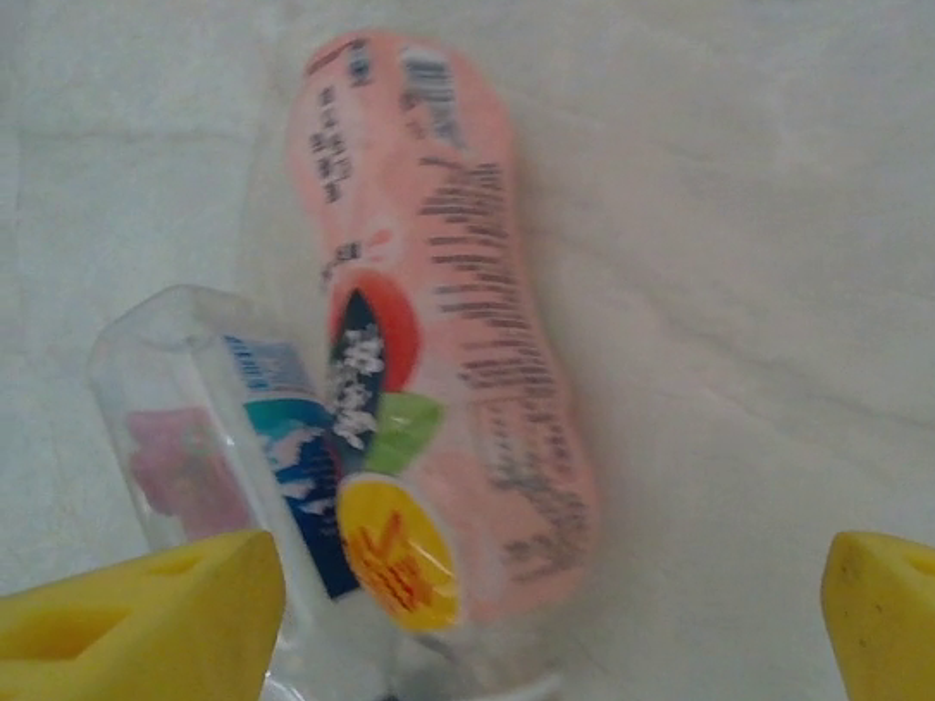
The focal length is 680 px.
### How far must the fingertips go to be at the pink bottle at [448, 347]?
Distance is 3.5 in.

